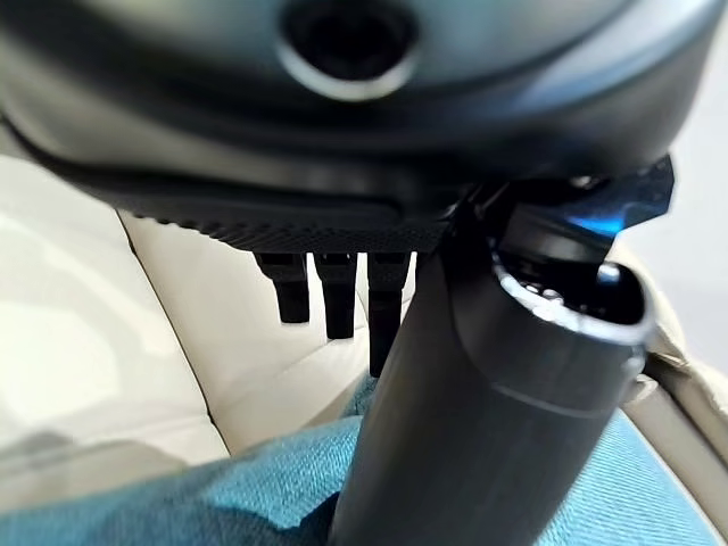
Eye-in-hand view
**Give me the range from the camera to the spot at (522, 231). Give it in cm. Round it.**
I'd estimate 7 cm.

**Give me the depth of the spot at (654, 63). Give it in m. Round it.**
The camera is 0.05 m from the spot at (654, 63).

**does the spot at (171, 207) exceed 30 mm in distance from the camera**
yes

